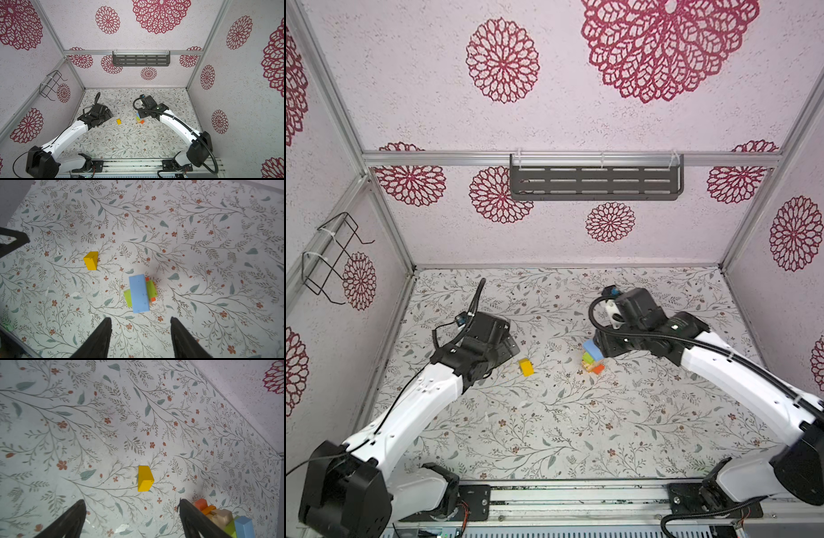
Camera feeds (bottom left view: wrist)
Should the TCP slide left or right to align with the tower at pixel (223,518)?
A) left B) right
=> B
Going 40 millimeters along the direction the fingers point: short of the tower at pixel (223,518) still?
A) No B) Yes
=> B
